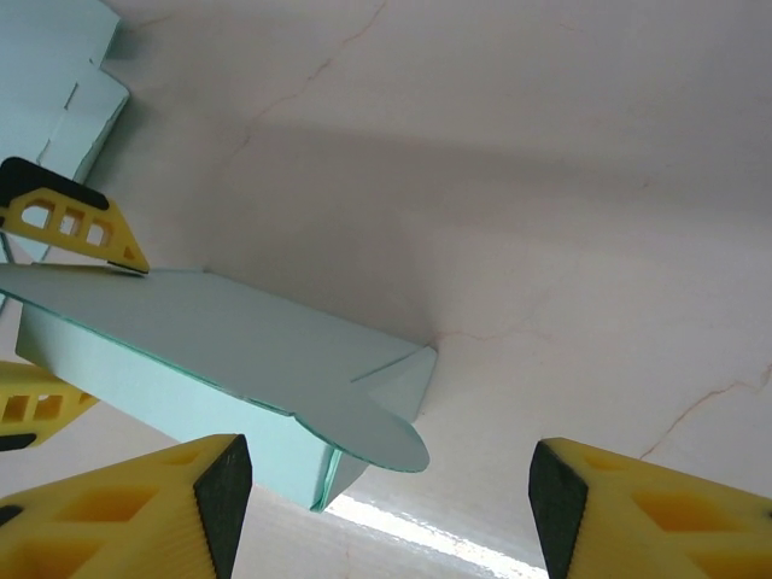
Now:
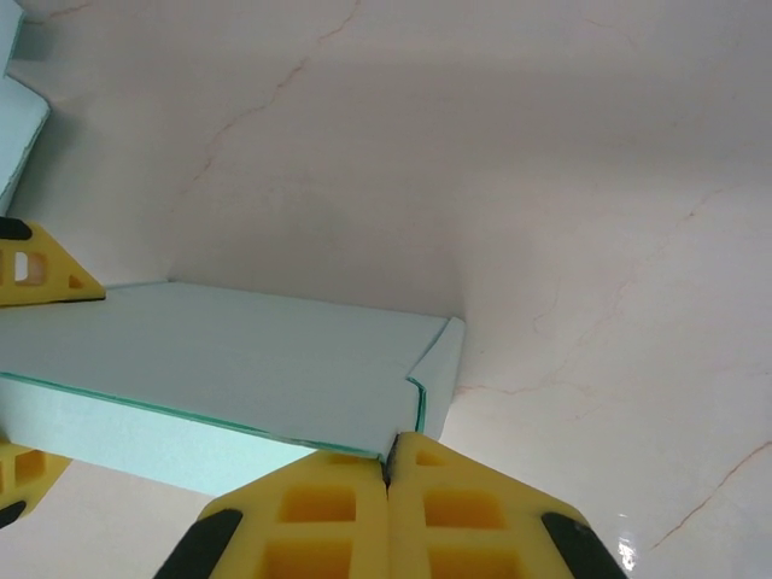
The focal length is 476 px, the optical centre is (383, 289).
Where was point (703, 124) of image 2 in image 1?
[657, 110]
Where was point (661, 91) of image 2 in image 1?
[621, 82]
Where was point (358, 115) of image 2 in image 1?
[371, 101]
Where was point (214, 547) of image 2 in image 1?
on the gripper
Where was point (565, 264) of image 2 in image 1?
[535, 227]
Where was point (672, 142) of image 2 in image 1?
[630, 125]
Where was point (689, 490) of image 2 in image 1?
[640, 435]
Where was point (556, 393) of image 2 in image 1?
[523, 341]
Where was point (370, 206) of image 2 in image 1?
[375, 176]
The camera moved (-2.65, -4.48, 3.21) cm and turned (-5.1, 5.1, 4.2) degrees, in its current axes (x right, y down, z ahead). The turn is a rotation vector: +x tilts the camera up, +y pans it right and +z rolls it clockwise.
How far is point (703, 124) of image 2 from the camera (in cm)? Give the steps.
In image 1: (657, 110)
Lens distortion: small
With the camera's turn undone = (657, 110) rotated by (5.1, -5.1, -4.2) degrees = (598, 51)
Disparity in x = 598 − 703 = -105 px
Pixels from centre = 598 − 383 = 215 px
Depth = (focal length × move right − pixels from centre × move ahead) / disparity = (476 × (-2.65) − 215 × 3.21) / (-105) = (-1261.4 − 690.15) / (-105) = -1951.55 / (-105) = 18.6 cm
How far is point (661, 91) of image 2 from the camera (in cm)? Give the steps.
In image 1: (621, 82)
Lens distortion: small
With the camera's turn undone = (621, 82) rotated by (5.1, -5.1, -4.2) degrees = (562, 23)
Disparity in x = 562 − 661 = -99 px
Pixels from centre = 562 − 383 = 179 px
Depth = (focal length × move right − pixels from centre × move ahead) / disparity = (476 × (-2.65) − 179 × 3.21) / (-99) = (-1261.4 − 574.59) / (-99) = -1835.99 / (-99) = 18.5 cm
